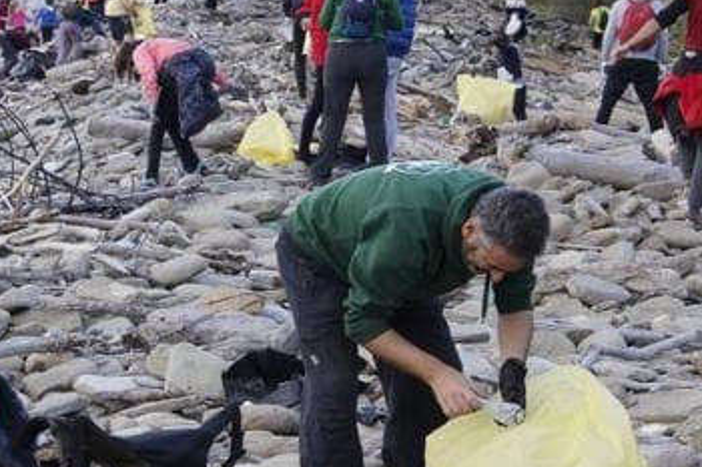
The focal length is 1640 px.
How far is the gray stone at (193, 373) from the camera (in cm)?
680.5
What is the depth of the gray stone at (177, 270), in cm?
903.1
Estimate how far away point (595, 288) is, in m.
8.523
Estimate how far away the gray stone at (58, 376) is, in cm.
703.5
